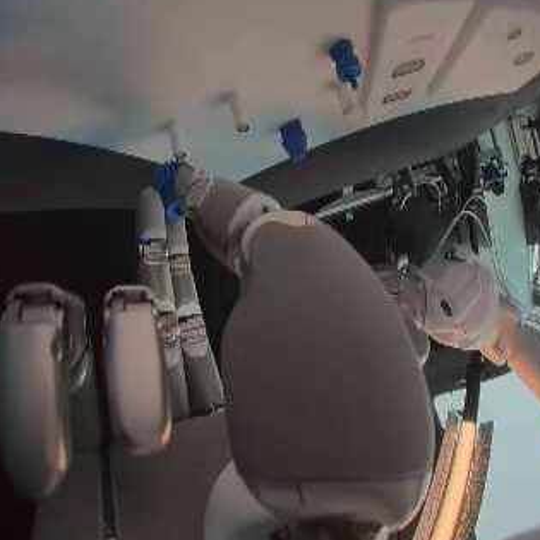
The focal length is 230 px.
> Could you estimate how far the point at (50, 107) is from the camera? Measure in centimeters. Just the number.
6.5
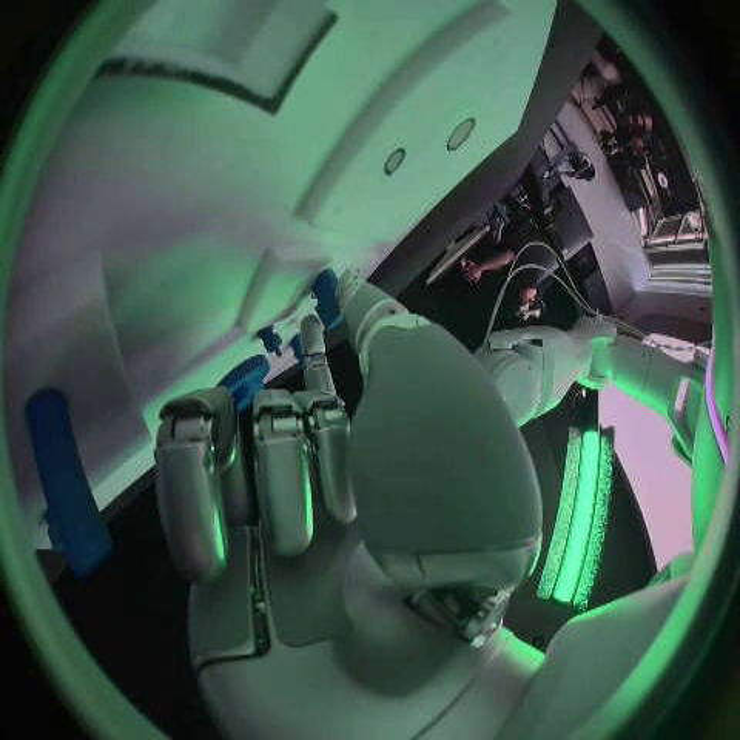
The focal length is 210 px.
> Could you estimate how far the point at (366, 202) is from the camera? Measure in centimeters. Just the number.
9.6
